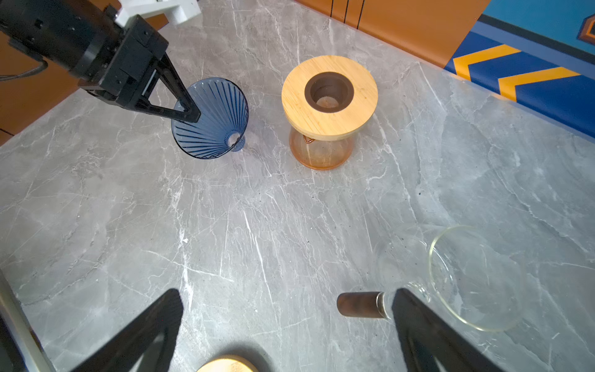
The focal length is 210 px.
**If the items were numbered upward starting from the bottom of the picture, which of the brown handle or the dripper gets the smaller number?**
the brown handle

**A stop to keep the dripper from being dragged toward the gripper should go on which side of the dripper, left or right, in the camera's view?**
left

